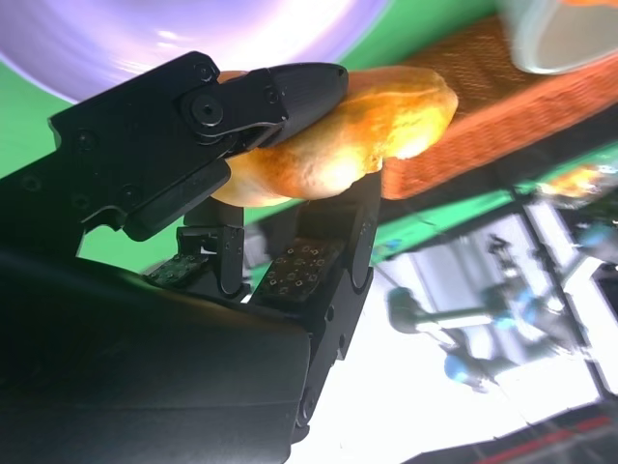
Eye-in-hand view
**Please report the distance between the lens and the point at (539, 168). In metres, please. Leave out the unit.**
0.89

**So how far away from us is the point at (524, 449) in this picture (metres)? Leave out the unit.**
1.70

**Find the depth of the point at (219, 149). In metres, please. Leave out the unit.**
0.08

